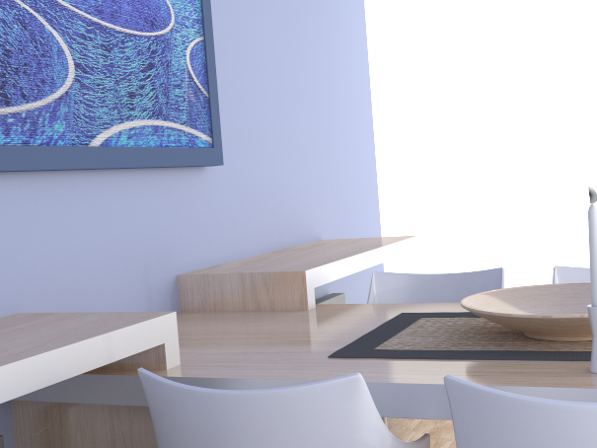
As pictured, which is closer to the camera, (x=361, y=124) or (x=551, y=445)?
(x=551, y=445)

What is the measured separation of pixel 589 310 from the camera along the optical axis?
5.37 feet

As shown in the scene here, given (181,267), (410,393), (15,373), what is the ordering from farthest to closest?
(181,267), (410,393), (15,373)

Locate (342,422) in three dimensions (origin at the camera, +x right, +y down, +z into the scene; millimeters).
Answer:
(73, 329, 1452)

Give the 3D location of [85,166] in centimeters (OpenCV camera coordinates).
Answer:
(-57, -16, 234)

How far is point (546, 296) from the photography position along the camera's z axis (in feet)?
7.30

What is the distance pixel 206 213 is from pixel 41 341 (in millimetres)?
1423

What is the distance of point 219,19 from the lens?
3.24m

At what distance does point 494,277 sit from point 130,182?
1191 millimetres

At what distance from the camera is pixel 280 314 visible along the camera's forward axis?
2.66 m

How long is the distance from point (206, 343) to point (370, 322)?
18.1 inches

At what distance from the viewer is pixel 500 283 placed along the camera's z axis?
9.20ft

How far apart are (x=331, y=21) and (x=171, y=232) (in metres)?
1.88

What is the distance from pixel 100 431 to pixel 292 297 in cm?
86

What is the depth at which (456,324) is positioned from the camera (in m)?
2.25

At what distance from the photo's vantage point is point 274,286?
274 cm

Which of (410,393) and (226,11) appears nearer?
(410,393)

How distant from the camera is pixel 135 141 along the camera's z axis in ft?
8.42

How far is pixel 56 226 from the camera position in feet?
7.62

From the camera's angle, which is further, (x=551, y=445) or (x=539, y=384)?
(x=539, y=384)

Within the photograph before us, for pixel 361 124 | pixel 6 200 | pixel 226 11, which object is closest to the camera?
pixel 6 200

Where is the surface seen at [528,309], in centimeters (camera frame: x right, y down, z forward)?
(56, 21, 217)

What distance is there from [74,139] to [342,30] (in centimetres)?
244
